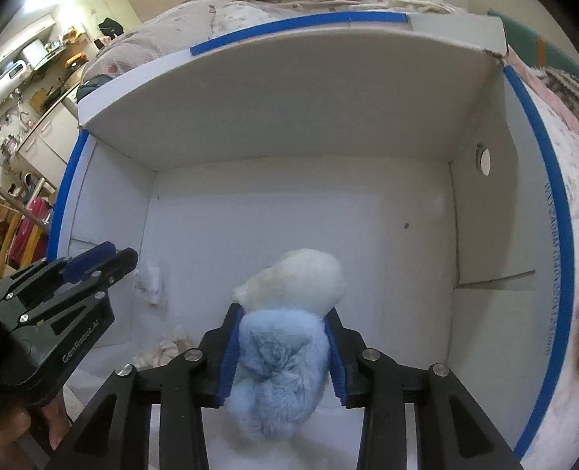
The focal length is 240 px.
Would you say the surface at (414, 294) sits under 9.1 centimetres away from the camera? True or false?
False.
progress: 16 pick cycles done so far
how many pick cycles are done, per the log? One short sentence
16 pick cycles are done so far.
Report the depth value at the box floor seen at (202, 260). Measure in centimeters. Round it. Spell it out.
Twenty-one centimetres.
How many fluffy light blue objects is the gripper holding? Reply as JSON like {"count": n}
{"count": 1}
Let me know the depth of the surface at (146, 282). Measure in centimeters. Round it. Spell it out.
Twenty-two centimetres.
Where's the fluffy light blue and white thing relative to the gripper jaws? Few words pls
between the two jaws
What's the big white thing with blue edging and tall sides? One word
box
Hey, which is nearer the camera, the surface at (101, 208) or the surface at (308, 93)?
The surface at (308, 93).
